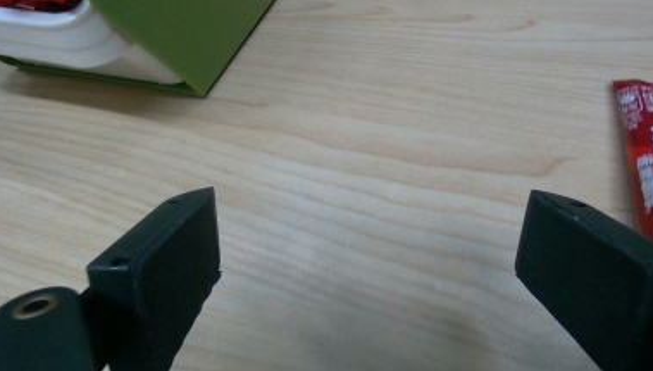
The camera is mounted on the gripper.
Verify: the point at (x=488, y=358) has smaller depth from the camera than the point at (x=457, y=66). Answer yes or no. yes
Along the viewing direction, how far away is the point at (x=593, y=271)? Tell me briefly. Seen from the camera, the point at (x=593, y=271) lies at a depth of 71 mm.
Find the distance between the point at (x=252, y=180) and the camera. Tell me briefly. In this image, the depth of the point at (x=252, y=180) is roughly 160 mm.
